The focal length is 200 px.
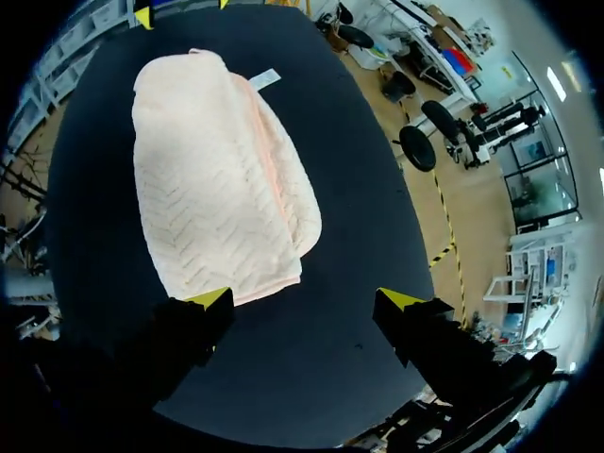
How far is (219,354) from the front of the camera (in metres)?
0.194

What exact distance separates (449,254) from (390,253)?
151.4 centimetres

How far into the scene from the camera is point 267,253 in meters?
0.203

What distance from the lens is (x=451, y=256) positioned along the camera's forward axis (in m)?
1.350

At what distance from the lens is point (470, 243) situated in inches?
58.85

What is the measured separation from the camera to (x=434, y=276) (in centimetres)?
124.2

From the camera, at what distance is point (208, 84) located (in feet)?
0.650

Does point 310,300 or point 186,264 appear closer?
point 186,264

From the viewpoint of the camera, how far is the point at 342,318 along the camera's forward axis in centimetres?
25.1

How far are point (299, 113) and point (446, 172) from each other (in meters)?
1.895

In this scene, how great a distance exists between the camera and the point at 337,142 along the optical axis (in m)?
0.291

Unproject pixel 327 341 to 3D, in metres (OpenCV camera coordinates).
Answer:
(0.028, 0.160, 0.239)

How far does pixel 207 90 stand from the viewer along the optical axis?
0.656 ft

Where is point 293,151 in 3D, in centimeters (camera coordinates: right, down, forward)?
(-1.7, -9.6, 25.1)

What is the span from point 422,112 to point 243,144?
213.6cm

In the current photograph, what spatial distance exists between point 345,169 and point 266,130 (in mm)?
129

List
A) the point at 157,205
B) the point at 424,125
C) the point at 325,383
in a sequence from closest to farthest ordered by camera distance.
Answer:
1. the point at 157,205
2. the point at 325,383
3. the point at 424,125

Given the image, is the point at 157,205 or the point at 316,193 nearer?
the point at 157,205

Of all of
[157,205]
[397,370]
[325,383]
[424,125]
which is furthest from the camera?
[424,125]

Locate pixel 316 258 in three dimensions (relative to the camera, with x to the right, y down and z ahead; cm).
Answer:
(1.3, 4.3, 25.3)

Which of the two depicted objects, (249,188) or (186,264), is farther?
(249,188)

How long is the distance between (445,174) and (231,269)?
2.011 m

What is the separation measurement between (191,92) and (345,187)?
0.261 meters
